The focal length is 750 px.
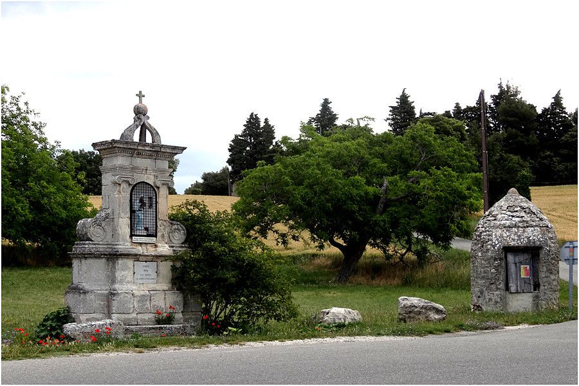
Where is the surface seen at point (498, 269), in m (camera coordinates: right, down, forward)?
(5.65, 2.07, 20.25)

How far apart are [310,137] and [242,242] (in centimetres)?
2634

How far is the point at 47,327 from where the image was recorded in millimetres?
14781

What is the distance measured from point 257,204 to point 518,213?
1923cm

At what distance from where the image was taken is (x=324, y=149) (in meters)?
39.4

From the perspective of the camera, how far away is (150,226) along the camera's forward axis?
1602 cm

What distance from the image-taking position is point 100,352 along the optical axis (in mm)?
12586

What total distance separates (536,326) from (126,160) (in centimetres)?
1039

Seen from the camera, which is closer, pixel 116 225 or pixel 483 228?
pixel 116 225

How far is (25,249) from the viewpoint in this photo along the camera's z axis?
134 ft

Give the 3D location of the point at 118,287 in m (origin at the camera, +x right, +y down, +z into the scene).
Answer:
(-3.46, 1.92, 15.21)

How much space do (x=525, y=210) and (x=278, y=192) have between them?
18.9 m

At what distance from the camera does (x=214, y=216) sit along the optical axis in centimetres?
1742

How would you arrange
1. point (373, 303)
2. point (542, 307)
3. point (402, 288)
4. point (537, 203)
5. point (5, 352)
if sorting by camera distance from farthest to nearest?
point (537, 203) → point (402, 288) → point (373, 303) → point (542, 307) → point (5, 352)

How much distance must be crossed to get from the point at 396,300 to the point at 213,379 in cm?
1984

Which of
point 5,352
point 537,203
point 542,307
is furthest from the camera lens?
point 537,203

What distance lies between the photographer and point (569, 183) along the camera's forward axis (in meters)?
79.8

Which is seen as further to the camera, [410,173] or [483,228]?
[410,173]

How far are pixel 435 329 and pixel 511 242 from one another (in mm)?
4955

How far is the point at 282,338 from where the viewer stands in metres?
14.8

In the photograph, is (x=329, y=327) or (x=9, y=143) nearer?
(x=329, y=327)

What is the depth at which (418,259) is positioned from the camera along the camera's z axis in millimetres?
38938

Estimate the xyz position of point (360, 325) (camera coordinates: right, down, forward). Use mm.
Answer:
(1584, 2960, 16719)
